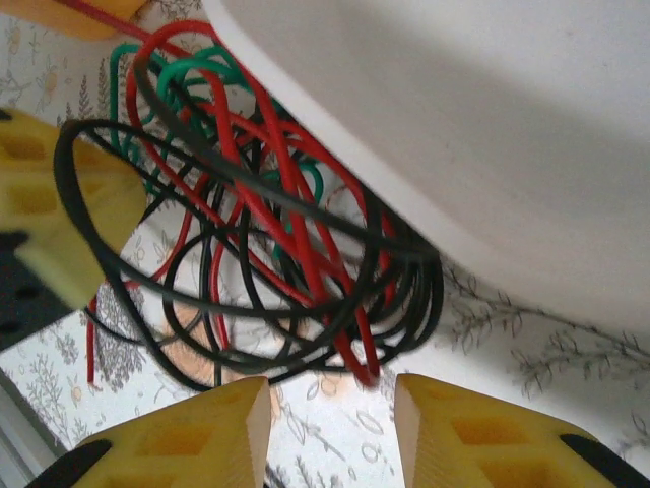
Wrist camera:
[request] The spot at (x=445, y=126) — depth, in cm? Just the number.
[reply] 13.3
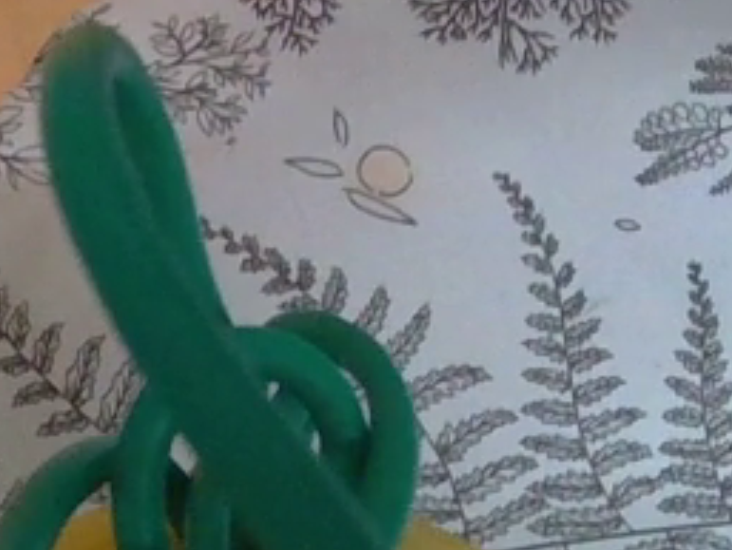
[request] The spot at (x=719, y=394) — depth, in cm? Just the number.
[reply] 15.4
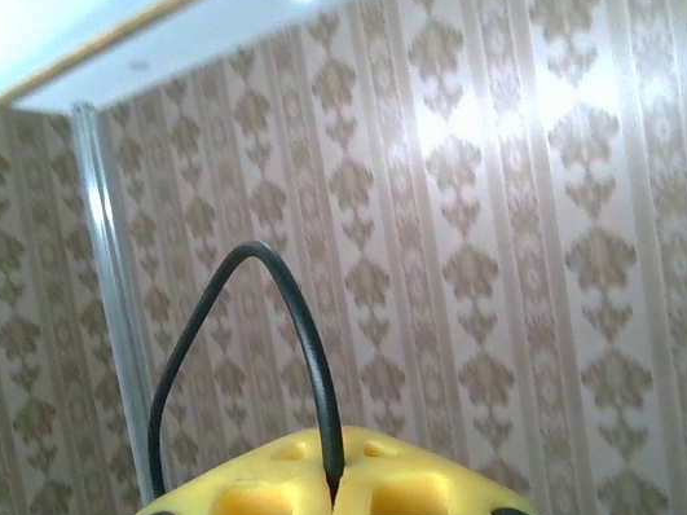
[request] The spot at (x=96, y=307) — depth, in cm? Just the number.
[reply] 88.7
